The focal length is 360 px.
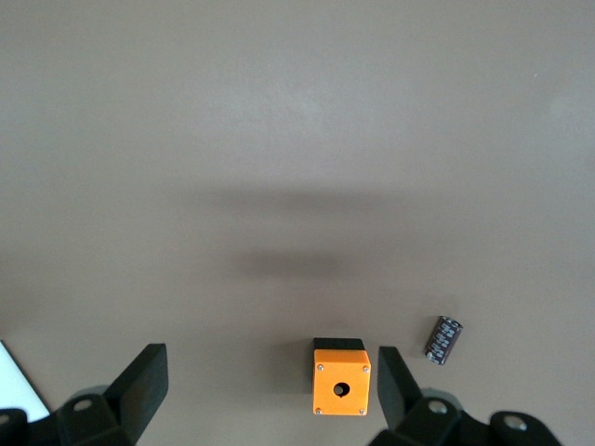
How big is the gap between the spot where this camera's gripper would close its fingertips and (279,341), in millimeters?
372

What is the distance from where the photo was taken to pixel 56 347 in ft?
1.705

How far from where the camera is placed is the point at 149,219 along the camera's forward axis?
480mm

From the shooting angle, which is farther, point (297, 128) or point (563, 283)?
point (563, 283)

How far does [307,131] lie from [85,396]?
39.1cm

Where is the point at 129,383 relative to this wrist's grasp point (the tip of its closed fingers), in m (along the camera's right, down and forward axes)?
(-0.046, -0.007, -0.046)

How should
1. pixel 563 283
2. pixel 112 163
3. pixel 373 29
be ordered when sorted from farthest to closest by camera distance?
pixel 563 283
pixel 112 163
pixel 373 29

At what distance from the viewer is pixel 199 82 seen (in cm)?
44.3

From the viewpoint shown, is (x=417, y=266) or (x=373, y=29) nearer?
(x=373, y=29)

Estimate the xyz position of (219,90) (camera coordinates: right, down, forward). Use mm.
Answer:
(-99, -167, 446)

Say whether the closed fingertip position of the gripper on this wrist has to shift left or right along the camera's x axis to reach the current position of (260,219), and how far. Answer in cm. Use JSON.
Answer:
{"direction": "left", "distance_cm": 4.1}

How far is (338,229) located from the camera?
484 mm

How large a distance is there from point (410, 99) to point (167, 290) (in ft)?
1.349

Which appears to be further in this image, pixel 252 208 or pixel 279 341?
pixel 279 341

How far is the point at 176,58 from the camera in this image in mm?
437

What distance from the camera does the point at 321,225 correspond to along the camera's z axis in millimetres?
483

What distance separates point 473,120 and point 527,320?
0.297 meters

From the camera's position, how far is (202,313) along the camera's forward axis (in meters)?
0.509

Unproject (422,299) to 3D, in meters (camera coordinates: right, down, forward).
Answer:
(0.173, 0.106, 0.506)

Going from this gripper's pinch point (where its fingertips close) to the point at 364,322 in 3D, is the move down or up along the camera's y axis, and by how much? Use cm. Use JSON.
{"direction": "down", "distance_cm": 8.1}

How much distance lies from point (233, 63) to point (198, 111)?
73mm

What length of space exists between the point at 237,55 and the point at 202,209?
19.9cm

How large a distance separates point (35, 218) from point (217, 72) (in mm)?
312

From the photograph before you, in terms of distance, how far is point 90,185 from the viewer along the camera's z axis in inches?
18.49

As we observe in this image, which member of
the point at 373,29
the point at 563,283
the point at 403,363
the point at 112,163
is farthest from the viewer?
the point at 563,283

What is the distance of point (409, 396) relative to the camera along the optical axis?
0.114 m

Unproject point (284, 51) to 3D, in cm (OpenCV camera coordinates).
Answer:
(-1.8, -21.1, 43.6)
